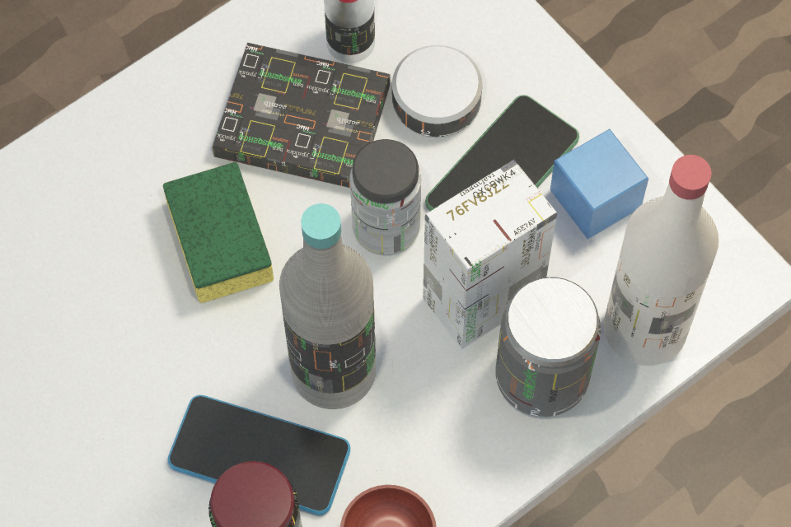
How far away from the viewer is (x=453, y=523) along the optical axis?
5.422 ft

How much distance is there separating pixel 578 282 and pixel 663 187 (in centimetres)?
12.8

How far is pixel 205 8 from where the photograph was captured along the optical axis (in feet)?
8.568

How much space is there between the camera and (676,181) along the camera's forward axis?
1453 millimetres

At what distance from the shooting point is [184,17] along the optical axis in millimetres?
2606

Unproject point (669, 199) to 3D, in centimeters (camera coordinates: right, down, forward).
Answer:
(21.2, -4.9, 148.4)

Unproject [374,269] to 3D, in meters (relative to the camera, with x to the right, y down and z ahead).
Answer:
(-0.019, 0.006, 1.754)

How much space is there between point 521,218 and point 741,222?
288 millimetres

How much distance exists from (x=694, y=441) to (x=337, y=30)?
818 mm

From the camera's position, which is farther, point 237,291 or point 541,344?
point 237,291

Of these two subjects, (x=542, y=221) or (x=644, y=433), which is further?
(x=644, y=433)

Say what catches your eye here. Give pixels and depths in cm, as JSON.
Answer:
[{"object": "can", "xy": [437, 90], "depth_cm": 179.3}]

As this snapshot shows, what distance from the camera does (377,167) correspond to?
1.666 metres

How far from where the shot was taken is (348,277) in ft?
4.943

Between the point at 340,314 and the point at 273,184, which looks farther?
the point at 273,184

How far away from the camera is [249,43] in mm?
1831

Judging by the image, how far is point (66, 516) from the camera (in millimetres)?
1656

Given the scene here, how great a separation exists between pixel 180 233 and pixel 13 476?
26.1 centimetres
